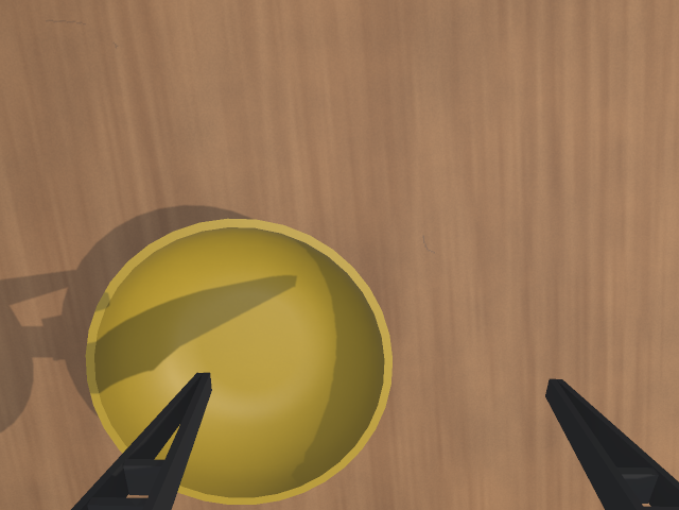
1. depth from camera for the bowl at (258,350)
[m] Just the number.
0.206
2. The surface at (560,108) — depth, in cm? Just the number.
19.8
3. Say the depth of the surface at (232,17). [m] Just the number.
0.186
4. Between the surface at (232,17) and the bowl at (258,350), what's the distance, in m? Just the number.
0.130
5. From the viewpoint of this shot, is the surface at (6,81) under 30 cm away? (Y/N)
Y
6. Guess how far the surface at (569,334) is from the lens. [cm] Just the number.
21.7
